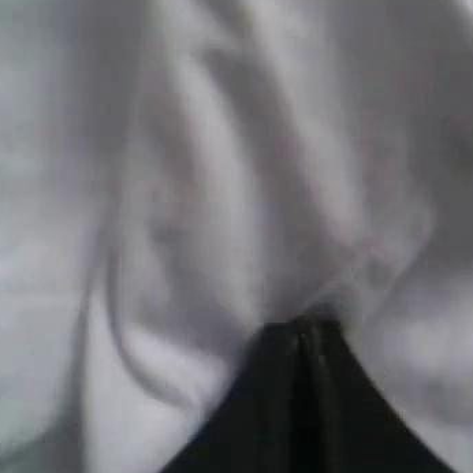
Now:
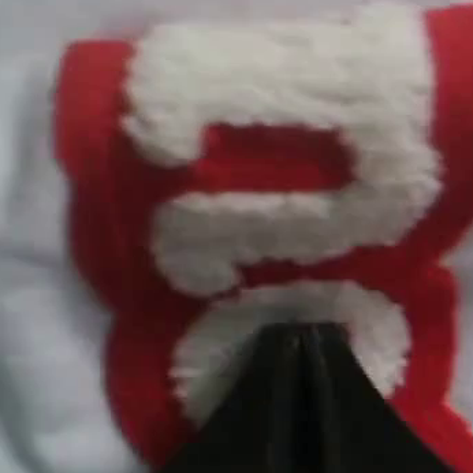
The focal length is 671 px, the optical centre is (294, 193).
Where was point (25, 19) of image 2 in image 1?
out of view
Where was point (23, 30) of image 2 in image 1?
out of view
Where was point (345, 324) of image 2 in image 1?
moved
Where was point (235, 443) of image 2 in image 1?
on the gripper
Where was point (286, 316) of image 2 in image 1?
moved
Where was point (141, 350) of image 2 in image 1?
out of view
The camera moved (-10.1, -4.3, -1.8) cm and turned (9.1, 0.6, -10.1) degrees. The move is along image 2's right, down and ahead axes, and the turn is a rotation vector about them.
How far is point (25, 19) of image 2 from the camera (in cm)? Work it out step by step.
Same point in image 1: out of view, so can't triangulate
Estimated depth ≈ 11.9 cm
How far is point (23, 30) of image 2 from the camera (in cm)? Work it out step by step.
Same point in image 1: out of view, so can't triangulate
Estimated depth ≈ 11.9 cm
